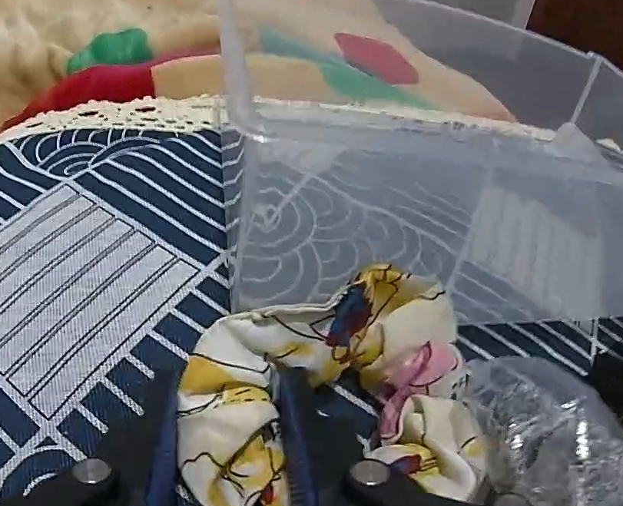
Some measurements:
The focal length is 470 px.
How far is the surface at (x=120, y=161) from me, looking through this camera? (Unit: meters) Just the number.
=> 0.190
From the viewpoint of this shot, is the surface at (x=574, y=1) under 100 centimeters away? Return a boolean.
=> false
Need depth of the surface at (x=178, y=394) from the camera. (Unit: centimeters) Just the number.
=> 10.4
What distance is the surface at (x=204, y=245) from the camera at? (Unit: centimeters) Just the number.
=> 16.5
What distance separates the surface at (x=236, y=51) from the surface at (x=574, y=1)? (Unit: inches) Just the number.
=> 89.3
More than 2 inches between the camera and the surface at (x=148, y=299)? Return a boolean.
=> true
